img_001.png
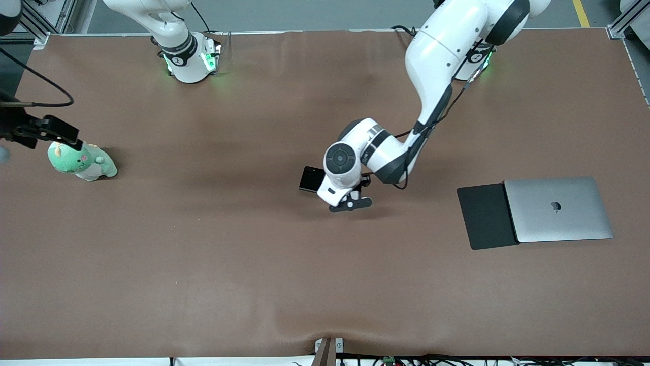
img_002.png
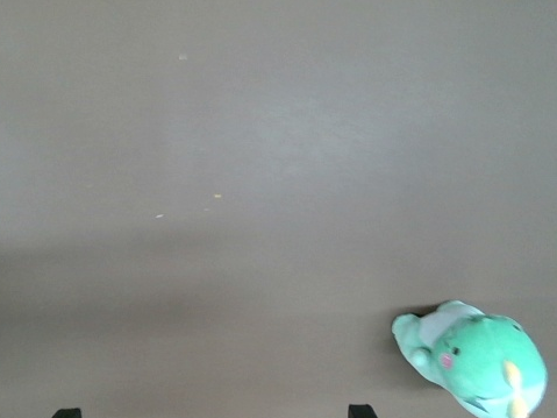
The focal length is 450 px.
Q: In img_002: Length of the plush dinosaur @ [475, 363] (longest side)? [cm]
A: 15.3
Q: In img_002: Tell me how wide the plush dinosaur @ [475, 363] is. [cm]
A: 9.7
